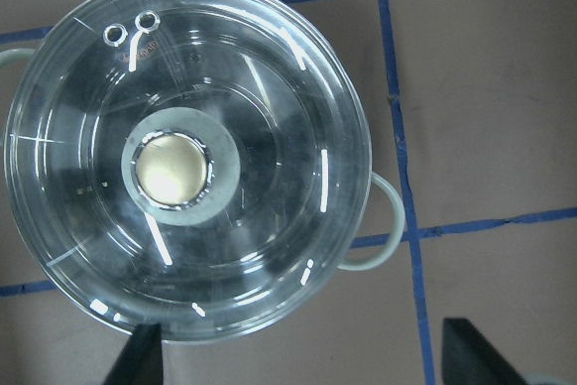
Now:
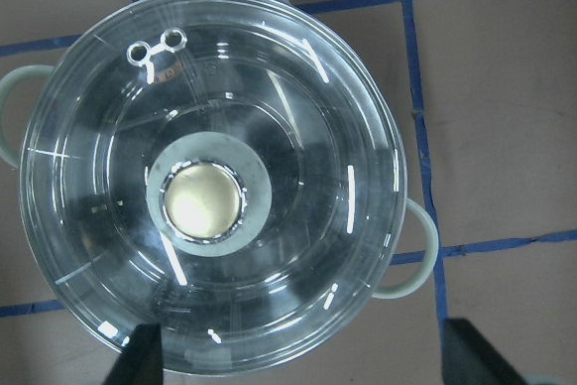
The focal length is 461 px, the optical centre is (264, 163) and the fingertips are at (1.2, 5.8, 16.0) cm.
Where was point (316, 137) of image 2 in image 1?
[291, 118]
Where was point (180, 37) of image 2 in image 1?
[154, 19]
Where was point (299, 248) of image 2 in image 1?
[277, 228]
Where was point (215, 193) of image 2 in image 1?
[183, 162]
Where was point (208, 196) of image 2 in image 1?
[176, 164]
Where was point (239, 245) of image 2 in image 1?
[209, 214]
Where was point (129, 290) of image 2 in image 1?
[115, 267]
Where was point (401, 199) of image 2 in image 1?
[366, 173]
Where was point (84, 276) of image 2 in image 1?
[75, 259]
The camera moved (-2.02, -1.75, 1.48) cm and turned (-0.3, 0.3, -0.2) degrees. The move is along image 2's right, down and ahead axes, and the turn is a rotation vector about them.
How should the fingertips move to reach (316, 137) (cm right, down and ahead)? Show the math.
Match in image 1: (291, 118)
Lens distortion: small
Without the rotation = (291, 118) rotated by (0.3, -0.3, 0.2) degrees = (289, 116)
Parallax in x = 289 - 316 = -27 px
Pixels from centre = 289 - 264 = 25 px
Depth = (focal length * move right - pixels from centre * move ahead) / parallax = (461 * (-2.02) - 25 * 1.48) / (-27) = (-931.22 - 37) / (-27) = -968.22 / (-27) = 35.9 cm
Right of the camera = (x - centre x) * depth / focal length = (316 - 264) * 35.9 / 461 = 4.0 cm
Down from the camera = (y - centre y) * depth / focal length = (137 - 163) * 35.9 / 461 = -2.0 cm
Offset = (right, down, depth) - fingertips = (4.0, -2.0, 35.9) - (1.2, 5.8, 16.0) = (2.8, -7.8, 19.9) cm
If I closed now, would that point be between the fingertips? no
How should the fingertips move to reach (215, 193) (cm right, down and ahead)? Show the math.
Match in image 1: (183, 162)
Lens distortion: small
Without the rotation = (183, 162) rotated by (0.3, -0.3, 0.2) degrees = (181, 159)
Parallax in x = 181 - 215 = -34 px
Pixels from centre = 181 - 264 = -83 px
Depth = (focal length * move right - pixels from centre * move ahead) / parallax = (461 * (-2.02) - (-83) * 1.48) / (-34) = (-931.22 - (-122.84)) / (-34) = -808.38 / (-34) = 23.8 cm
Right of the camera = (x - centre x) * depth / focal length = (215 - 264) * 23.8 / 461 = -2.5 cm
Down from the camera = (y - centre y) * depth / focal length = (193 - 163) * 23.8 / 461 = 1.5 cm
Offset = (right, down, depth) - fingertips = (-2.5, 1.5, 23.8) - (1.2, 5.8, 16.0) = (-3.7, -4.3, 7.8) cm
If I closed now, would that point be between the fingertips? no
